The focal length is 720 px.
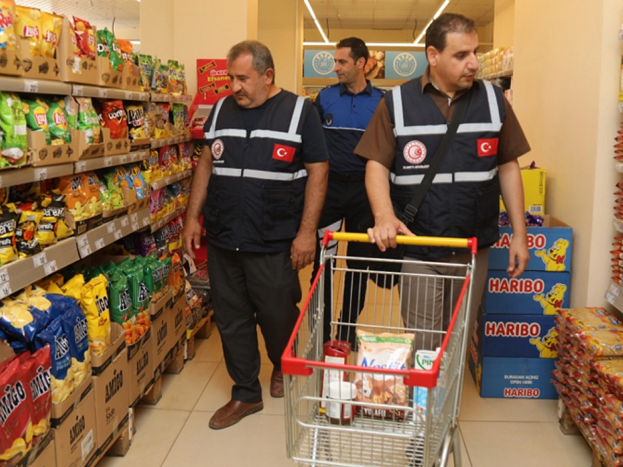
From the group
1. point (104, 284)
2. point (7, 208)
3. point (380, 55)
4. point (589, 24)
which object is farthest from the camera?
point (380, 55)

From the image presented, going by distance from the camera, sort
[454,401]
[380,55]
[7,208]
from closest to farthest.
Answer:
[454,401] → [7,208] → [380,55]

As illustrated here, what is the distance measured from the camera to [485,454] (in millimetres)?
3381

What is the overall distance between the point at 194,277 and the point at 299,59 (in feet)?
27.1

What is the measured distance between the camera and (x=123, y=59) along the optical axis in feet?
12.1

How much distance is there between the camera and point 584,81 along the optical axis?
383 centimetres

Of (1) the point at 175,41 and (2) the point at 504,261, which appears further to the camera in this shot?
(1) the point at 175,41

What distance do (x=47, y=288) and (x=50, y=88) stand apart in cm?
82

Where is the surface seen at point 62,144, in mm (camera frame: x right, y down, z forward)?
(-993, -354, 2878)

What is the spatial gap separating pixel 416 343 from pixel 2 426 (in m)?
1.49

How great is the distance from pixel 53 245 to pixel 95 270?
674 millimetres

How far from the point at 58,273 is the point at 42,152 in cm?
82

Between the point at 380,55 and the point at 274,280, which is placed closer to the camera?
the point at 274,280

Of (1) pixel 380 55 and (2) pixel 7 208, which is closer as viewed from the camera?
(2) pixel 7 208

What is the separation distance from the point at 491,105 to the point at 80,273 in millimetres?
2031

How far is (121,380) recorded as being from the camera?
3274mm

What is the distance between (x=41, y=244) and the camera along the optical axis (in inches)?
109

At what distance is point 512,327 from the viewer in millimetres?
3942

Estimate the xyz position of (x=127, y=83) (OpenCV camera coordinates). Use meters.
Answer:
(-0.93, -0.76, 3.63)

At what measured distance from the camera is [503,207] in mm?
4666

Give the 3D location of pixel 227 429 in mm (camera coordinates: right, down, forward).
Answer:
(-420, 985, 3627)

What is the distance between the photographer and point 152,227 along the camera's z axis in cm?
407

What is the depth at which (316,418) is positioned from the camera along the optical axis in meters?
2.11
